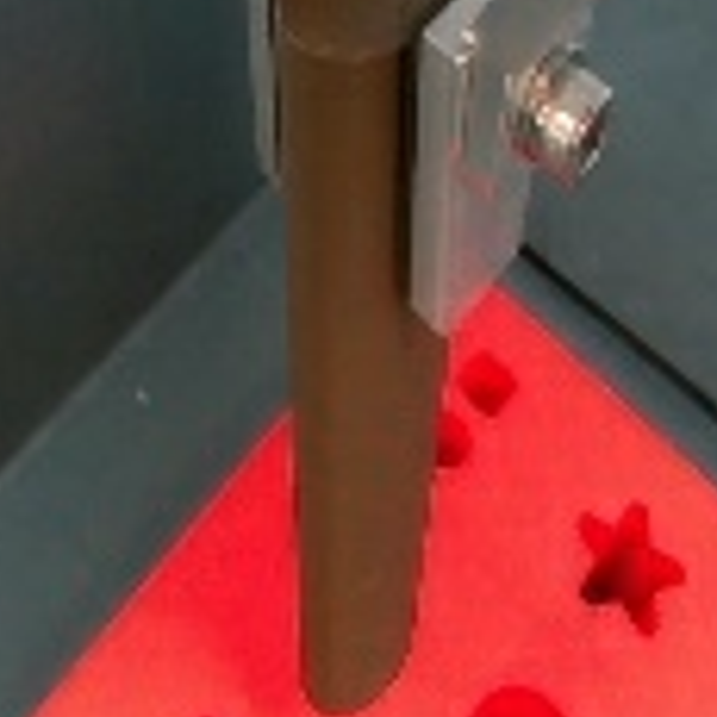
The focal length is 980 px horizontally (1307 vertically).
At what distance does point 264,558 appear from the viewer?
32.1cm

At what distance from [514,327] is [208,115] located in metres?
0.146

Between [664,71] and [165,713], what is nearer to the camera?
[165,713]

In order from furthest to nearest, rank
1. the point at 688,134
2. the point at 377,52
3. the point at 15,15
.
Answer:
the point at 688,134 > the point at 15,15 > the point at 377,52

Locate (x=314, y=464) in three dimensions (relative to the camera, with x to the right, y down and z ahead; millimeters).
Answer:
(-8, 14, 166)

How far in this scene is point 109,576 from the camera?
0.364 m

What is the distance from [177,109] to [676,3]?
0.210 m

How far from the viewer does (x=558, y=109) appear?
0.111 m

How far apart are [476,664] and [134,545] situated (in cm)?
13.9

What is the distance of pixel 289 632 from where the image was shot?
12.23 inches

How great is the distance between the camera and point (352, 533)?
7.03 inches

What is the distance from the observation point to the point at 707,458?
0.411 m

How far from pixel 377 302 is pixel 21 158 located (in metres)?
0.244

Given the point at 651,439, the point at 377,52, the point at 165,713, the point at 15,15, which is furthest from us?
the point at 651,439

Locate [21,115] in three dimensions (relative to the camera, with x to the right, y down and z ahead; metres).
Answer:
(-0.118, -0.064, 0.339)

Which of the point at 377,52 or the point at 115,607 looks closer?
the point at 377,52

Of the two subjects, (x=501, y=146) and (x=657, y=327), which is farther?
(x=657, y=327)

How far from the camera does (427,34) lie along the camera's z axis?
0.112 metres

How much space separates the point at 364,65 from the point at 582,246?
340 mm

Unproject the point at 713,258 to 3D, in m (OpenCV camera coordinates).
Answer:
(0.149, -0.031, 0.413)

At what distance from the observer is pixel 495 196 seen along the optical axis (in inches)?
4.94

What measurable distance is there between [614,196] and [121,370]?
0.219m

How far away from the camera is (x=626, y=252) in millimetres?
429
